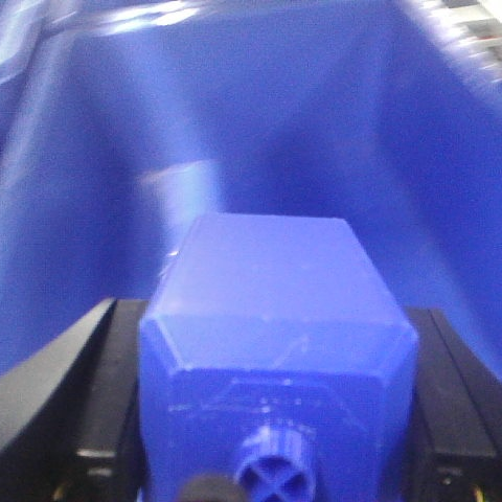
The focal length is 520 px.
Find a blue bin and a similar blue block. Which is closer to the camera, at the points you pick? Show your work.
Blue bin: pixel (307, 109), depth ≈ 57.3 cm
Similar blue block: pixel (278, 342), depth ≈ 7.7 cm
Comparison: 7.7 < 57.3
Closer: similar blue block
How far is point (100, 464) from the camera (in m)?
0.075
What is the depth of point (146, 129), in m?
0.566
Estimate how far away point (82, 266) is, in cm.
40.8
